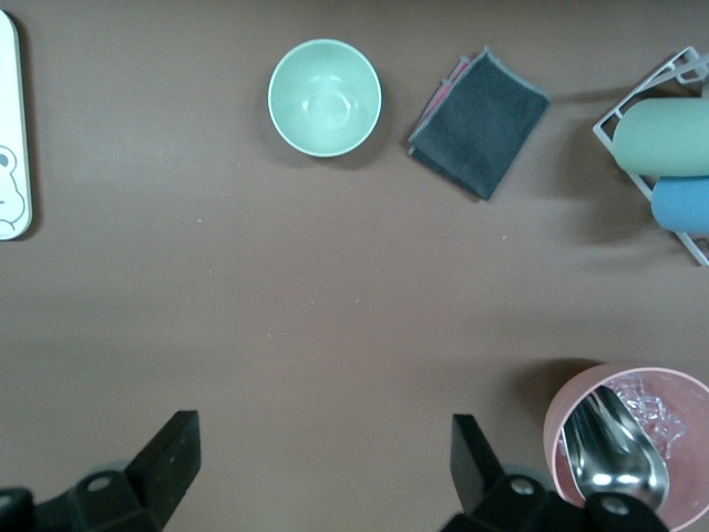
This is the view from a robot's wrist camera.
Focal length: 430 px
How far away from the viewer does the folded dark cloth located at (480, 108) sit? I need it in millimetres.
about 492 mm
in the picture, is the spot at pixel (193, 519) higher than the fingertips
no
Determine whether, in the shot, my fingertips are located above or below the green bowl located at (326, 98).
below
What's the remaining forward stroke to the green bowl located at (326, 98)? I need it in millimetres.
about 358 mm
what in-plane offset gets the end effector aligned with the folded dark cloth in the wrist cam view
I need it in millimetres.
156 mm right, then 204 mm up
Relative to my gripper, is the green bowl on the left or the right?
left
